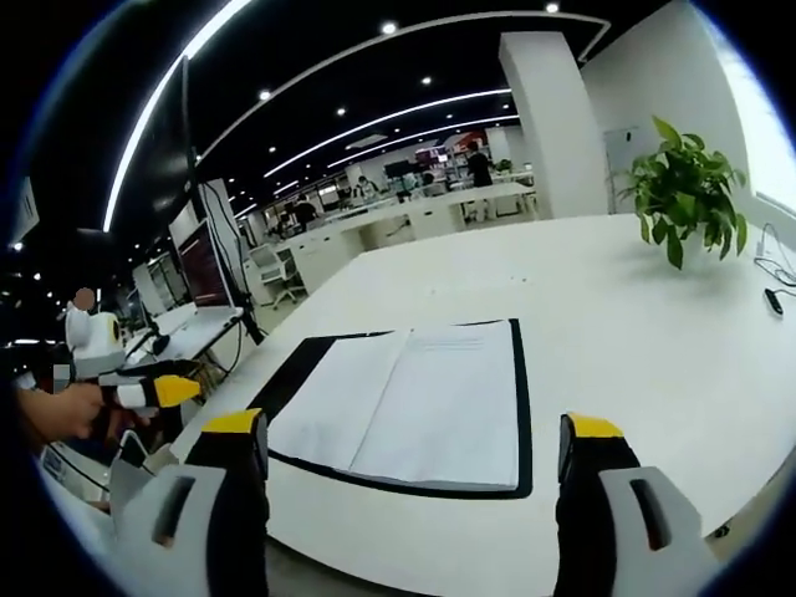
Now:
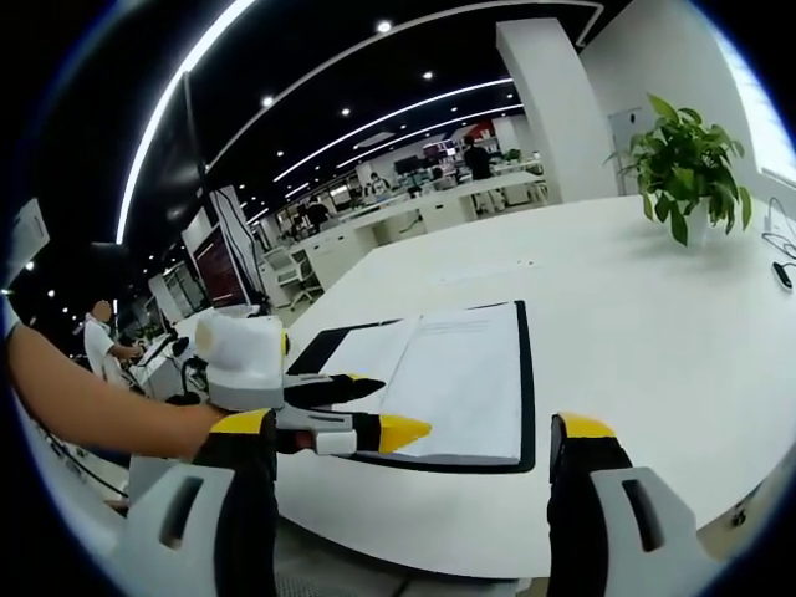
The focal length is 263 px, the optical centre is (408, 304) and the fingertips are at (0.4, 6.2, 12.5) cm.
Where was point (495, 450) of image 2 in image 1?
[491, 478]
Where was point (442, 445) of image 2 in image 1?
[437, 470]
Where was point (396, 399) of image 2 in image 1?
[387, 417]
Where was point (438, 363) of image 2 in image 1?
[430, 382]
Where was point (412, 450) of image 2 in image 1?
[406, 474]
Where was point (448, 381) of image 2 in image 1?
[441, 401]
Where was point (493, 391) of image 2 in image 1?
[488, 414]
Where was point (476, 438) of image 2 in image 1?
[472, 464]
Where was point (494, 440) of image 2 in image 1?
[491, 466]
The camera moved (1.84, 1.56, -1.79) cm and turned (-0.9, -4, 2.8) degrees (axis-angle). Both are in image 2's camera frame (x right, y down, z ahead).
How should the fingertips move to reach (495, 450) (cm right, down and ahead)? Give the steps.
In image 1: (491, 478)
Lens distortion: too large to triangulate
Depth ≈ 22.1 cm
Right of the camera ≈ 8.6 cm
Down from the camera ≈ 14.5 cm
Offset = (right, down, depth) − fingertips = (8.6, 14.5, 22.1) − (0.4, 6.2, 12.5) = (8.2, 8.3, 9.6) cm
Between the fingers? no
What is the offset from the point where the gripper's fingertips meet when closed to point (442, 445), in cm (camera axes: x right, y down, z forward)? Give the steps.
In image 1: (437, 470)
Lens distortion: too large to triangulate
Depth ≈ 25.0 cm
Right of the camera ≈ 3.6 cm
Down from the camera ≈ 15.1 cm
Offset = (right, down, depth) − fingertips = (3.6, 15.1, 25.0) − (0.4, 6.2, 12.5) = (3.2, 8.9, 12.5) cm
Between the fingers? no
